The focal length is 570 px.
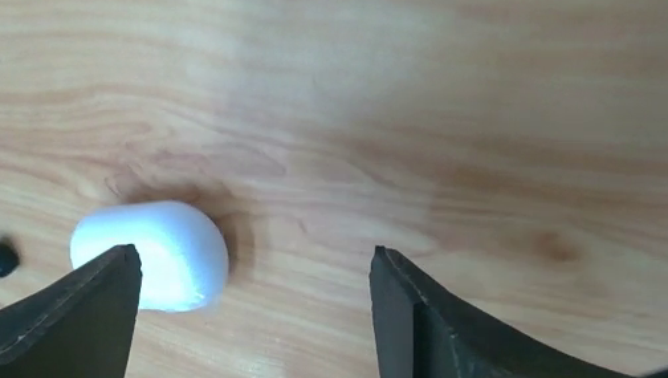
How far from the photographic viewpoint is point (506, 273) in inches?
6.45

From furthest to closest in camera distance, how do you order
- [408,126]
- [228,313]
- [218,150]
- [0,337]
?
[228,313]
[218,150]
[408,126]
[0,337]

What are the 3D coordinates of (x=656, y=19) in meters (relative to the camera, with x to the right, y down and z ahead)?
(0.069, -0.037, 0.130)

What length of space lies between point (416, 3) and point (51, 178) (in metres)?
0.172

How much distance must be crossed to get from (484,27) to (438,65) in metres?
0.015

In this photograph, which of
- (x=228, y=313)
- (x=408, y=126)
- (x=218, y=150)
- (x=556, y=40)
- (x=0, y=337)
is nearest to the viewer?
(x=0, y=337)

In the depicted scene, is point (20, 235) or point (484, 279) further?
point (20, 235)

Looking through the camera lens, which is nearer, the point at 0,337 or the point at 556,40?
the point at 0,337

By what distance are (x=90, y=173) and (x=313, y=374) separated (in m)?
0.118

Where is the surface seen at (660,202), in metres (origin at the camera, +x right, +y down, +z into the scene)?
(0.076, 0.003, 0.142)

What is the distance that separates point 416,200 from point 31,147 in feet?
0.554

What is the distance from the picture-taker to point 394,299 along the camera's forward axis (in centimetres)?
11.0

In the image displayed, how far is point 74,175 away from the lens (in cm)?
22.6

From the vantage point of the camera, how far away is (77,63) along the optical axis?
0.205 m

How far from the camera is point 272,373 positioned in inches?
8.46

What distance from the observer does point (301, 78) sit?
16.9 cm

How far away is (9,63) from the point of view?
0.724 feet

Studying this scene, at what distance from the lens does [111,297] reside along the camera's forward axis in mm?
117

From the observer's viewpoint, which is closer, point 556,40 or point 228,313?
point 556,40

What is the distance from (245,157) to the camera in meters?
0.187

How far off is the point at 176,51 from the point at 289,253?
7.8 cm

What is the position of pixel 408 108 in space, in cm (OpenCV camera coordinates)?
(2.0, -2.2, 16.0)

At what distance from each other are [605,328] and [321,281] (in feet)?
0.271
